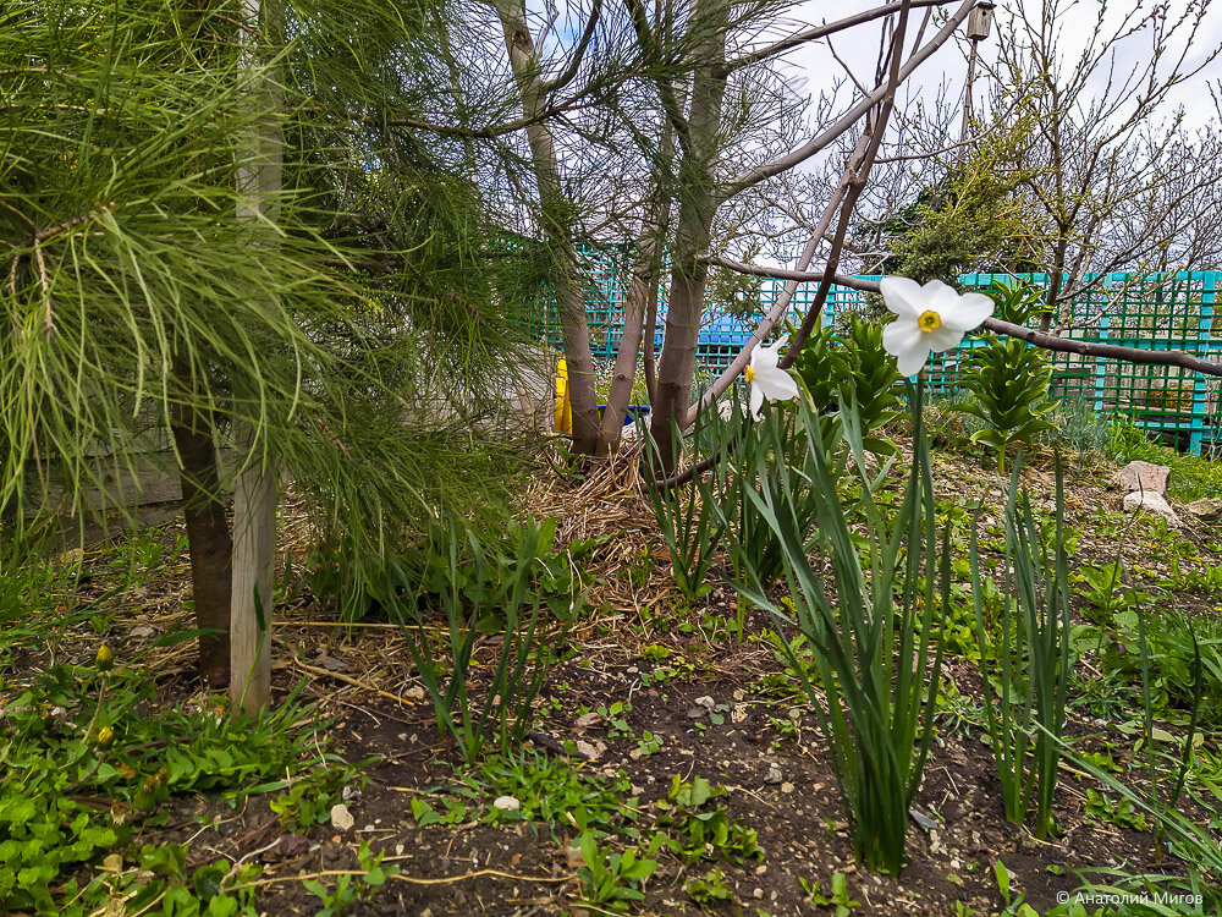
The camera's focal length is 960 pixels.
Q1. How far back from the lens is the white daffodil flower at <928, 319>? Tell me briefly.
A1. It's roughly 24.0 inches from the lens.

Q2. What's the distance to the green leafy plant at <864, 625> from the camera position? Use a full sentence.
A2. The camera is 24.2 inches from the green leafy plant at <864, 625>.

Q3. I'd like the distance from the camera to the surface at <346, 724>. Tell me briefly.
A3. Close to 30.2 inches.

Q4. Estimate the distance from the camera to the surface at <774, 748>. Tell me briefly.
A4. Close to 30.5 inches.

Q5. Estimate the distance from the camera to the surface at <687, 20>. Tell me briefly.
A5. Roughly 31.0 inches from the viewpoint.

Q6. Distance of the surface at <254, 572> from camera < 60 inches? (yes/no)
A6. Yes.

